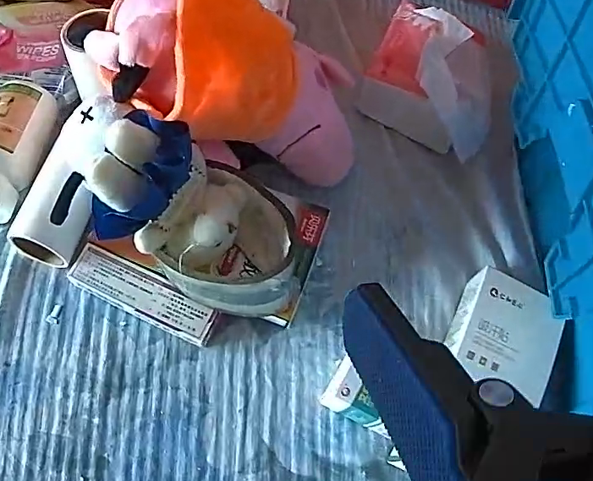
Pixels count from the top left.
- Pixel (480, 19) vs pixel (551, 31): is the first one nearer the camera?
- No.
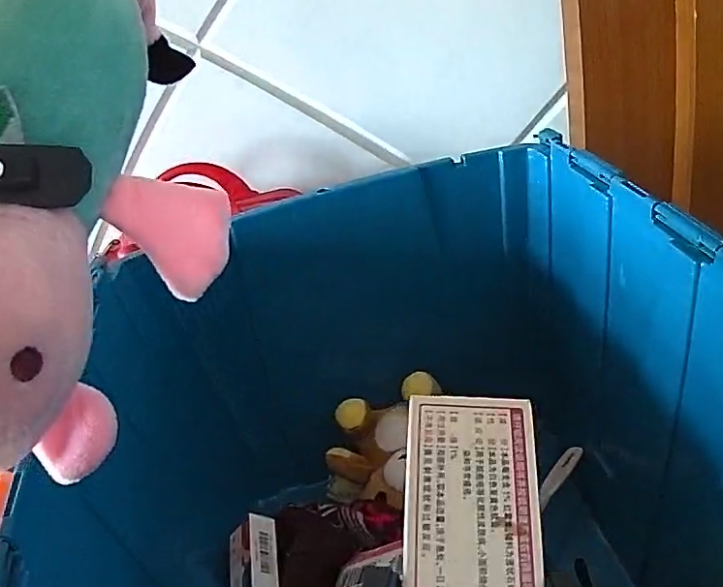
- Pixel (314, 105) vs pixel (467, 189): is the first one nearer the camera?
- No.
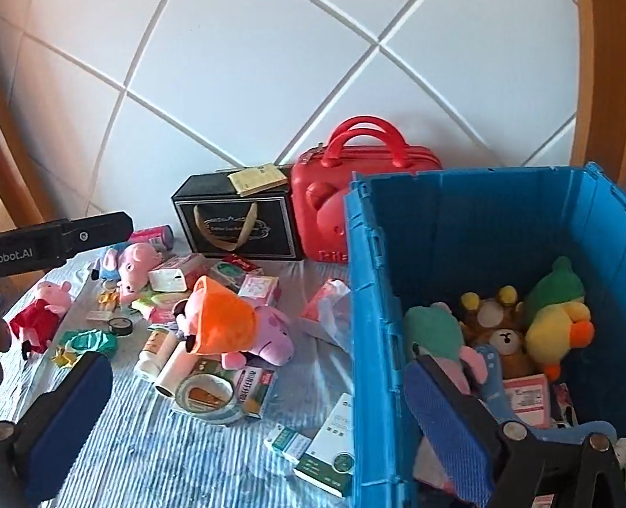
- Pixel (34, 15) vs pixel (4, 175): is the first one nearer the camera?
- Yes.
